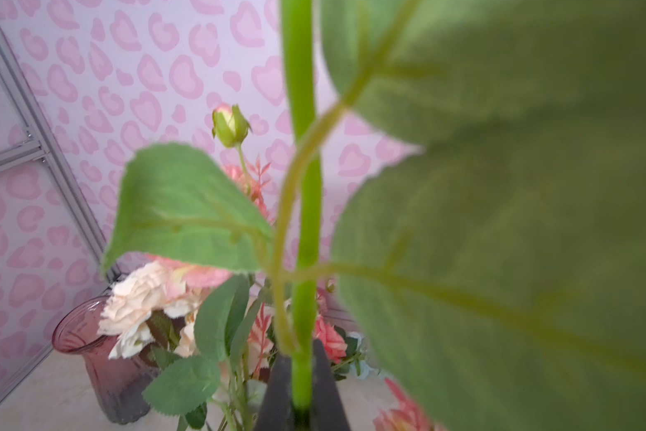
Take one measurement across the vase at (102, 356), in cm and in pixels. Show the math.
True size ≈ 22.5 cm
Opposite edges: (72, 310), (142, 415)
Size in pixels = √((142 − 72)² + (415 − 310)²) = 126 px
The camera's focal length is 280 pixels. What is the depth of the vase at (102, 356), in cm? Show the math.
Depth = focal length × true size ÷ size in pixels = 280 × 22.5 ÷ 126 = 50.0 cm
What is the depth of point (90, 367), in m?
0.453
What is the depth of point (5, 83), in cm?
58.6
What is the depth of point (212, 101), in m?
0.533
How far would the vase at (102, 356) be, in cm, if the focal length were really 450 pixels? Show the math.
Depth = focal length × true size ÷ size in pixels = 450 × 22.5 ÷ 126 = 80.4 cm
